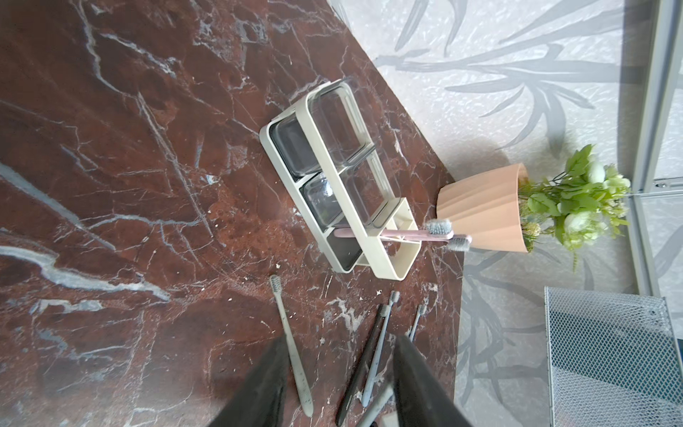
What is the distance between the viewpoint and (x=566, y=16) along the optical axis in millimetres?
372

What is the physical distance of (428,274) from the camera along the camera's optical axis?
23.06 inches

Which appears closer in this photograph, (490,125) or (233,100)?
(233,100)

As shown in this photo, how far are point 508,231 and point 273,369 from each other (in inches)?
22.75

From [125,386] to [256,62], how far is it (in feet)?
1.118

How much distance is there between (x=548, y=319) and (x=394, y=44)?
0.654 metres

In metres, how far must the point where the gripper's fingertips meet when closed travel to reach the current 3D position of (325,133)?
0.200

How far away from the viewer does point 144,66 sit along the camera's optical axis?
0.739ft

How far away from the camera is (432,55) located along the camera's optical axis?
1.546 ft

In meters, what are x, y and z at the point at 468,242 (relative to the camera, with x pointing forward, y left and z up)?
(0.242, -0.130, -0.029)

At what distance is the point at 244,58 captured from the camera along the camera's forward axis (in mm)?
296

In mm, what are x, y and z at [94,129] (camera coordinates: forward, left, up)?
(198, 203, 64)

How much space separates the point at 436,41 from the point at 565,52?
215 mm

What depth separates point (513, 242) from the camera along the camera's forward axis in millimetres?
517

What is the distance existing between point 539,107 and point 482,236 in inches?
11.14

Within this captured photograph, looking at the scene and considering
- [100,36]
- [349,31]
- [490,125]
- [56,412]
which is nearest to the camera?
[56,412]

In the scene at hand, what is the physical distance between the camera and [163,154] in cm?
23.0

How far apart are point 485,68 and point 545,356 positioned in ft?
2.182

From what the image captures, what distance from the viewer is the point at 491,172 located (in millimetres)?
571

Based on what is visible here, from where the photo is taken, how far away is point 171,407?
0.219m

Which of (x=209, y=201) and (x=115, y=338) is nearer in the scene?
(x=115, y=338)

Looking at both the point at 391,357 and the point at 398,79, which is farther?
the point at 398,79

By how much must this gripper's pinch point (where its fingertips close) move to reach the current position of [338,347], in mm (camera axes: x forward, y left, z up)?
(270, 2, -143)

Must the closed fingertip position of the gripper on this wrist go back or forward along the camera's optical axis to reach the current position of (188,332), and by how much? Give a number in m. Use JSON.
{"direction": "forward", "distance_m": 0.137}

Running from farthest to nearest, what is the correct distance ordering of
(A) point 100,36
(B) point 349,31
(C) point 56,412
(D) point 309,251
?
(B) point 349,31, (D) point 309,251, (A) point 100,36, (C) point 56,412

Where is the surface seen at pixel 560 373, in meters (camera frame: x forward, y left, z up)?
(0.503, -0.464, -0.317)

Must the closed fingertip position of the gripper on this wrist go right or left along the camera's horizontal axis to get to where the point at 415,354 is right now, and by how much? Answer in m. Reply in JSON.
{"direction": "right", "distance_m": 0.026}
